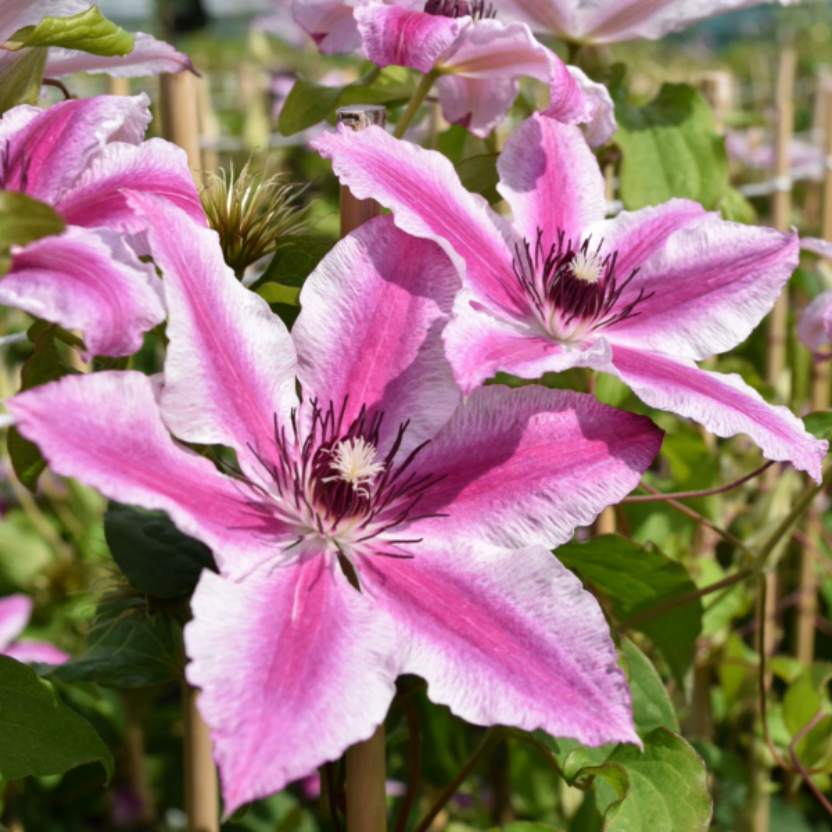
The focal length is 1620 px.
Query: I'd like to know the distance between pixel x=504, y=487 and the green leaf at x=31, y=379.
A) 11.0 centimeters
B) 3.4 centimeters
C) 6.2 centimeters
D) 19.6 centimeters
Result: A
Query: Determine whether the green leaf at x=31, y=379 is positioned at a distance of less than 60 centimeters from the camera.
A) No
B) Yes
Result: B
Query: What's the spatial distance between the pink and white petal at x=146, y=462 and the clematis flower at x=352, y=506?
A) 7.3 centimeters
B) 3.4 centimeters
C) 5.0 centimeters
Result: C
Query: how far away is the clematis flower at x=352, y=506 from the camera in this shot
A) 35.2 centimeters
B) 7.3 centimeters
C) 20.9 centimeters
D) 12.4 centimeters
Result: A
